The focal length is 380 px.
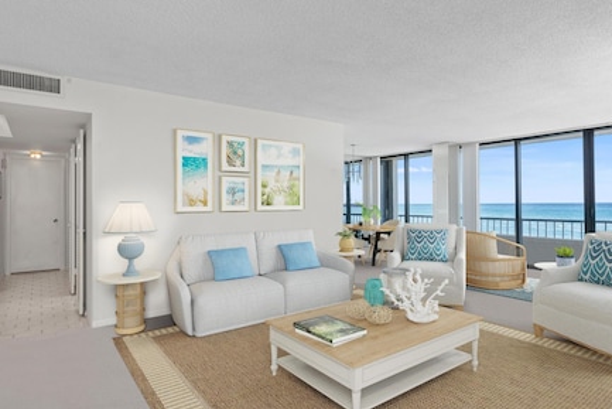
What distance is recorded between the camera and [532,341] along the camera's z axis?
3.18 metres

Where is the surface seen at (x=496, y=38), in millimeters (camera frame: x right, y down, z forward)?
(1443, -1242, 2814)

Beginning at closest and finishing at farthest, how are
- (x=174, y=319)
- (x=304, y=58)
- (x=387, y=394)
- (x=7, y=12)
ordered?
1. (x=387, y=394)
2. (x=7, y=12)
3. (x=304, y=58)
4. (x=174, y=319)

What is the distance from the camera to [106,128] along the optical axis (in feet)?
13.2

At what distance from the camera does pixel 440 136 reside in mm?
6973

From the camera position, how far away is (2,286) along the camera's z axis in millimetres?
6028

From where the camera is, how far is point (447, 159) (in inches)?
309

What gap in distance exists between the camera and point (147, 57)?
3288 millimetres

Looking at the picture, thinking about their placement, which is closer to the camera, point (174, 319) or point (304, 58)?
point (304, 58)

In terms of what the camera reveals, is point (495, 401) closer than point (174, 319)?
Yes

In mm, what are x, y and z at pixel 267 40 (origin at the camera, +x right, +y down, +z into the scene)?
(-278, -1239, 2940)

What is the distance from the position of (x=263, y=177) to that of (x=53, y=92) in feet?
7.59

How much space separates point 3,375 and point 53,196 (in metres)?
5.62

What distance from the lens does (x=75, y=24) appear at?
2720 millimetres

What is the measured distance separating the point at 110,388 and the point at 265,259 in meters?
2.16

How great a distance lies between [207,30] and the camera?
2.78 m

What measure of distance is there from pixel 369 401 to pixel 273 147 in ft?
11.8

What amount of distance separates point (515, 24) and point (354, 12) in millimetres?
1139

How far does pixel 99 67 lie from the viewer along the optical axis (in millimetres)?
3535

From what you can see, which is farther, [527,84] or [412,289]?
[527,84]

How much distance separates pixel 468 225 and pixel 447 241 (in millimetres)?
3394

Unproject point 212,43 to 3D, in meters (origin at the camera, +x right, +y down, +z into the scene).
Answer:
(-0.70, -1.23, 3.00)

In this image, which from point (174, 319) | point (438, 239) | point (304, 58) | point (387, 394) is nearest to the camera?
point (387, 394)
